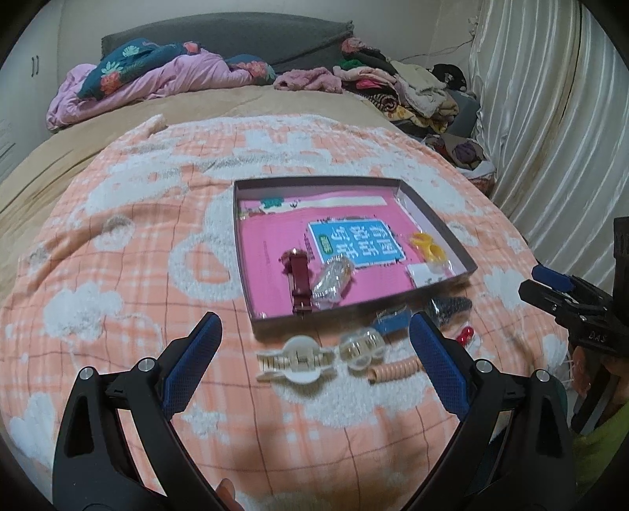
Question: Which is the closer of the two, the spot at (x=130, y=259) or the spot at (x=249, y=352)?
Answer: the spot at (x=249, y=352)

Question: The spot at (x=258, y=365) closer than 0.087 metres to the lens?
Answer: nope

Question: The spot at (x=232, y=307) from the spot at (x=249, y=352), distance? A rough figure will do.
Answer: 0.05 metres

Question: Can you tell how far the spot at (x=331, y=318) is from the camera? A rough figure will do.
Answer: 0.22 metres

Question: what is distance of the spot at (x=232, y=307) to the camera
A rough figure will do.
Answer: 0.24 metres

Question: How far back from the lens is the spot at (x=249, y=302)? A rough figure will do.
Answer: 0.21 metres

